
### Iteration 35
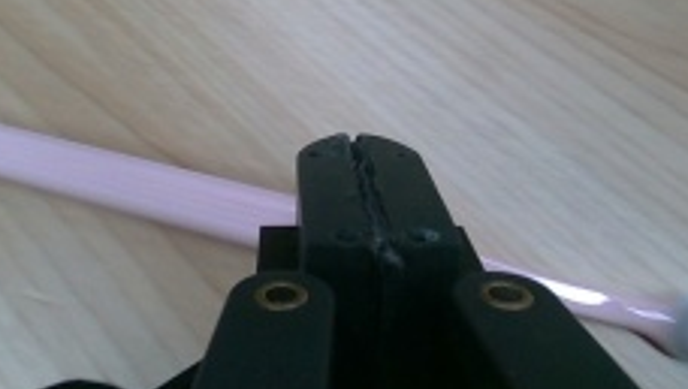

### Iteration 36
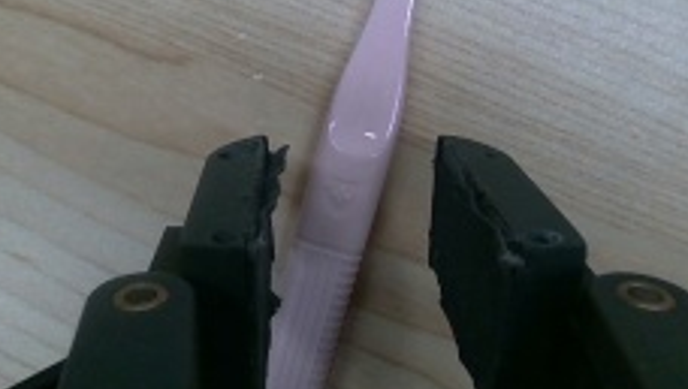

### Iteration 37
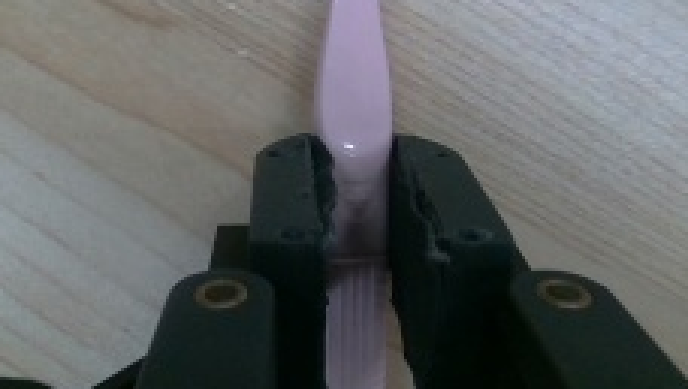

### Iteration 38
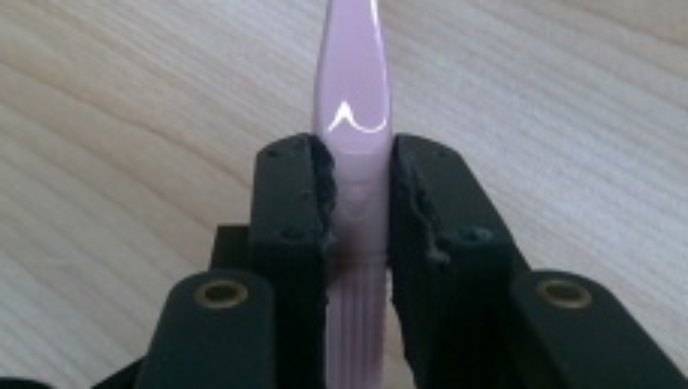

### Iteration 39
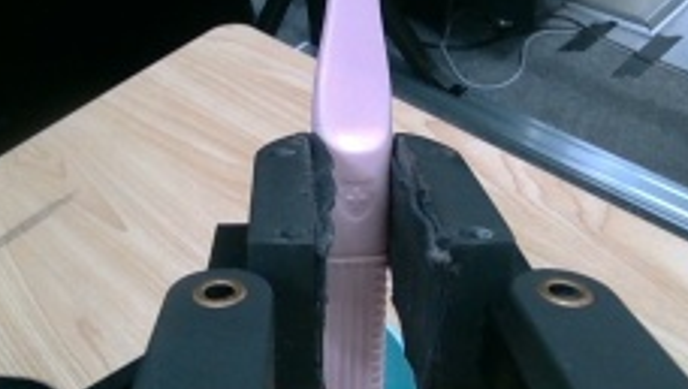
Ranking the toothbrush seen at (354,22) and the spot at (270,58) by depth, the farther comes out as the spot at (270,58).
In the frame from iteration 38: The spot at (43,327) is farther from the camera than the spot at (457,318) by 10 centimeters.
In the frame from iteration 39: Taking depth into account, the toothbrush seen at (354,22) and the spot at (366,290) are 4 centimeters apart.
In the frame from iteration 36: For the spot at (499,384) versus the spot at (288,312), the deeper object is the spot at (288,312).
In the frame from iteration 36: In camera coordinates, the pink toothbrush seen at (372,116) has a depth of 12 centimeters.
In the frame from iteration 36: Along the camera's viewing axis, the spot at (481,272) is 8 centimeters out.
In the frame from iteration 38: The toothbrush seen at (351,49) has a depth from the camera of 9 centimeters.
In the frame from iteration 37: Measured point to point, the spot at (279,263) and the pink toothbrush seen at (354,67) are 3 centimeters apart.
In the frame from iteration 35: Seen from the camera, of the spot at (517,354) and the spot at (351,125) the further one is the spot at (351,125).
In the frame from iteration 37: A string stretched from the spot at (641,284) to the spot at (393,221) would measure 5 centimeters.
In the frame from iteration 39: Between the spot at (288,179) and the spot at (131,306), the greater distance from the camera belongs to the spot at (131,306).
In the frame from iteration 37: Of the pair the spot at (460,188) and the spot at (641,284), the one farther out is the spot at (641,284).
